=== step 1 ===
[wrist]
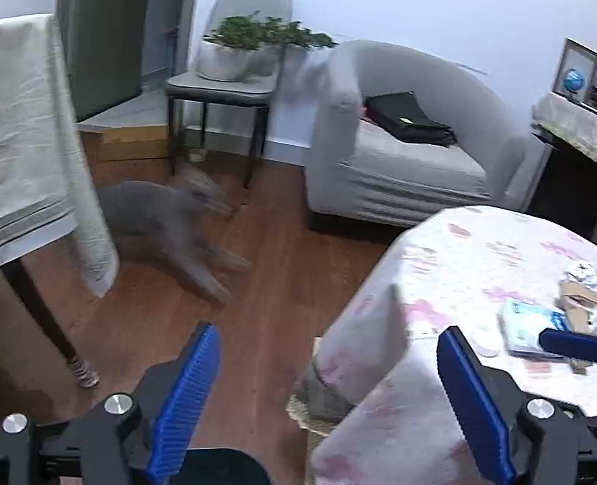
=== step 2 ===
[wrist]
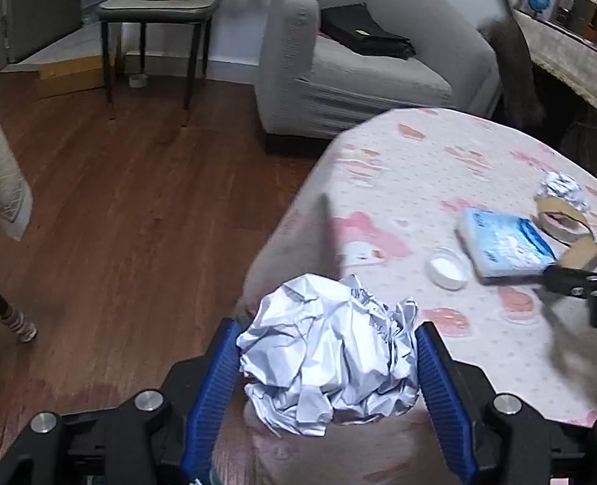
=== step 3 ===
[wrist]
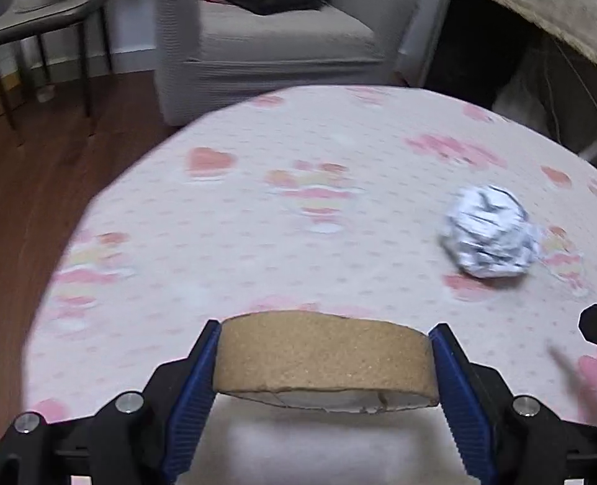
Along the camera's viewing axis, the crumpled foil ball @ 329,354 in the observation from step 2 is 0.1 metres out.
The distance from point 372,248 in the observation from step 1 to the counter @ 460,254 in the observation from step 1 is 0.9 metres.
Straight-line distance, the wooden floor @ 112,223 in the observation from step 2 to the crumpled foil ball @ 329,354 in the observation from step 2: 0.9 metres.
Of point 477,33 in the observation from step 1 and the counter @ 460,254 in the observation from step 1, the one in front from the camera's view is the counter @ 460,254 in the observation from step 1.
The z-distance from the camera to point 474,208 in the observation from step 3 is 0.2 metres.
